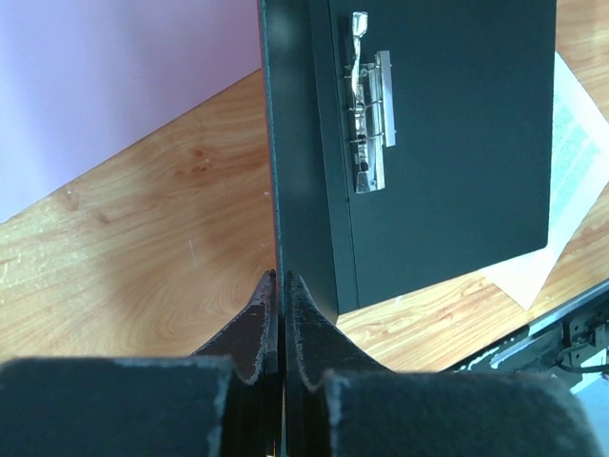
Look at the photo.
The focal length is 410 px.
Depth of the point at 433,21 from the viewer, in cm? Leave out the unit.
33.5
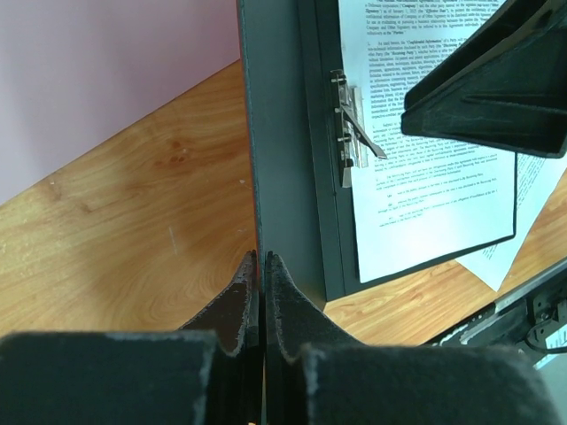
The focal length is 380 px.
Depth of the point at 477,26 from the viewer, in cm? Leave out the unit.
37.5
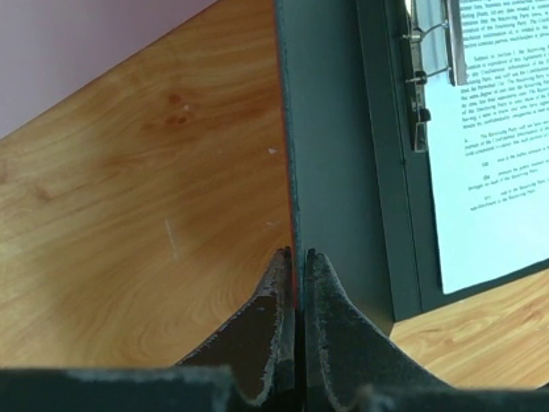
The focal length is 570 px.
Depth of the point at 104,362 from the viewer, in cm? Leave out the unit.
30.0
